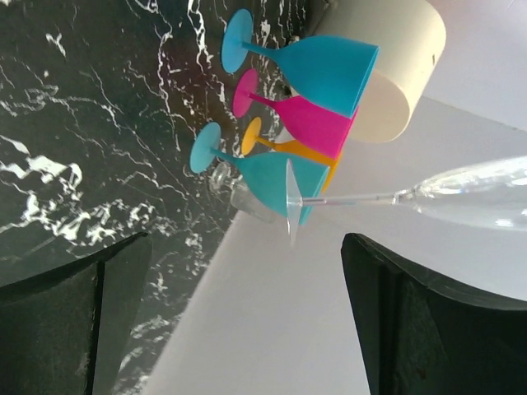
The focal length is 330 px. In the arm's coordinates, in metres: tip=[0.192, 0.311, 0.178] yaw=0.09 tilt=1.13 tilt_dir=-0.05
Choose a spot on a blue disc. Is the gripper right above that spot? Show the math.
Blue disc: pixel (207, 140)
Spot straight below the gripper: left of the image
Offset right in the image ≈ 0.193 m
Offset up in the image ≈ -0.197 m
Image right, in the arm's axes = (cos(yaw), sin(yaw)) = (cos(0.09), sin(0.09)) = (0.996, 0.090)
Image up, in the arm's axes = (-sin(yaw), cos(yaw)) = (-0.090, 0.996)
Move = offset right × image right + offset up × image up = 0.193 × (0.996, 0.090) + (-0.197) × (-0.090, 0.996) = (0.210, -0.179) m
Goal = tip + move = (0.192, 0.311) + (0.210, -0.179) = (0.402, 0.132) m
Distance to move = √(0.210² + (-0.179)²) = 0.276 m
Lined up (within 0.02 m)? 0.276 ≥ 0.02, so no
